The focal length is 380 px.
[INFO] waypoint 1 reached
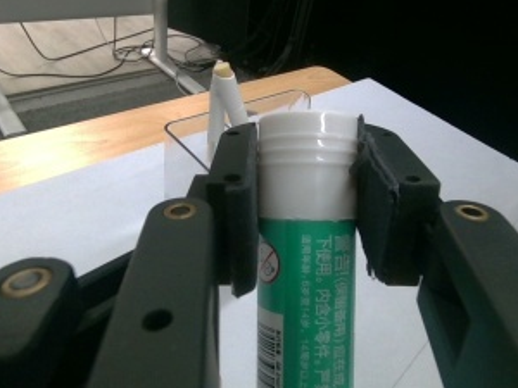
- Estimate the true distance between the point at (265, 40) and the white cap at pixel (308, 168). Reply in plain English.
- Best guess: 1.72 m.
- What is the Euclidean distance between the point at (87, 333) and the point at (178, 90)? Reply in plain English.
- That's roughly 1.78 m.
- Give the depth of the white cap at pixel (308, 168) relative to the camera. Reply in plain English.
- Roughly 0.09 m from the viewpoint.
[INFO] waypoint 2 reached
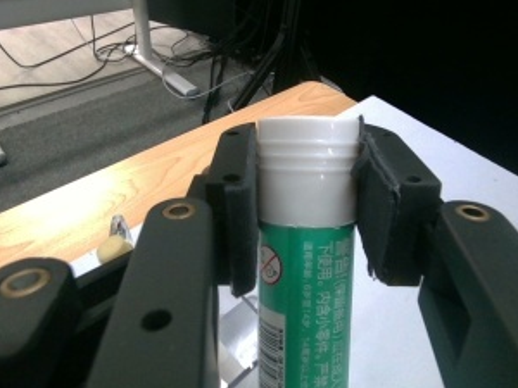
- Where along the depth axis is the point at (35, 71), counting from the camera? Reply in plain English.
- Approximately 1.59 m.
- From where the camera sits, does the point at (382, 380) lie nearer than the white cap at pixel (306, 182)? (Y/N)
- N
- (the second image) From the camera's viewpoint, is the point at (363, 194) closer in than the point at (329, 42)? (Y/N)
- Y
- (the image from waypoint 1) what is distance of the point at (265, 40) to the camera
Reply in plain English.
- Close to 1.67 m.
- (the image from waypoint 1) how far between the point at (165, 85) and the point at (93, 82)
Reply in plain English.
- The distance is about 0.30 m.
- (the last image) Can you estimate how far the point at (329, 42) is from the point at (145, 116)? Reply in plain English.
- Best guess: 0.74 m.
